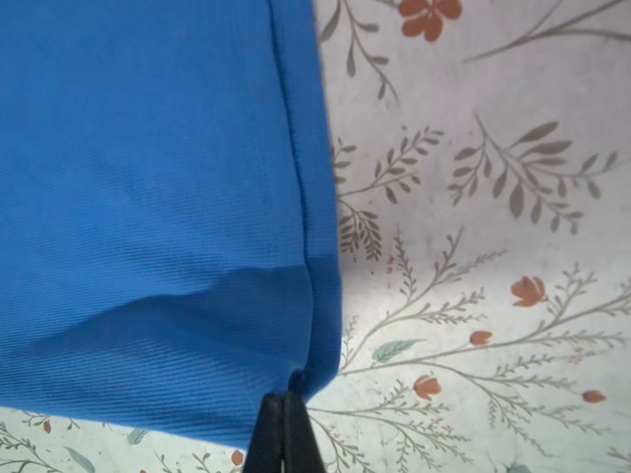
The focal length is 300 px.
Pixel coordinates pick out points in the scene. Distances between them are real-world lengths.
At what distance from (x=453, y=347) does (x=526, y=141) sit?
0.08 m

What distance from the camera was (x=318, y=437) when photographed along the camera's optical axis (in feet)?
0.53

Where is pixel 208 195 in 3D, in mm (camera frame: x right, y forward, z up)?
(-48, 130, 17)

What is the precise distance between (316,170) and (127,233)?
0.09 metres

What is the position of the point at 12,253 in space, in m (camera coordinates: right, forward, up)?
(-0.166, 0.148, -0.009)

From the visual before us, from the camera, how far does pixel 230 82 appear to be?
120mm

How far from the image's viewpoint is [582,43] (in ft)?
0.35

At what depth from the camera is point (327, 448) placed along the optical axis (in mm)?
163

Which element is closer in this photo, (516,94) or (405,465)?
(516,94)

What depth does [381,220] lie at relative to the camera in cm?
13.0

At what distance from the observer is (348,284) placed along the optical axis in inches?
5.46

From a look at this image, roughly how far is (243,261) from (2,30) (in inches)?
5.71

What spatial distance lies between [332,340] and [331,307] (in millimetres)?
15

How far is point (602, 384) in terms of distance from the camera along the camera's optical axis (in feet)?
0.43

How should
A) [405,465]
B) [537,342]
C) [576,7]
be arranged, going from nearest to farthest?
[576,7], [537,342], [405,465]

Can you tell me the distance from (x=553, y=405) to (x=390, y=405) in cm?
6.6

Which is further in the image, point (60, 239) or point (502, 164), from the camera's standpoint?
point (60, 239)

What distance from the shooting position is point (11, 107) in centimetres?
12.9

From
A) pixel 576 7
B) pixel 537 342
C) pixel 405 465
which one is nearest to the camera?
pixel 576 7

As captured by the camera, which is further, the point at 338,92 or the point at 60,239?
the point at 60,239

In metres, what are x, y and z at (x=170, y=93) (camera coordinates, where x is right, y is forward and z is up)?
(-0.061, 0.121, 0.056)

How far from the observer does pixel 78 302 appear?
148 millimetres

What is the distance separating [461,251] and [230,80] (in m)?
0.11
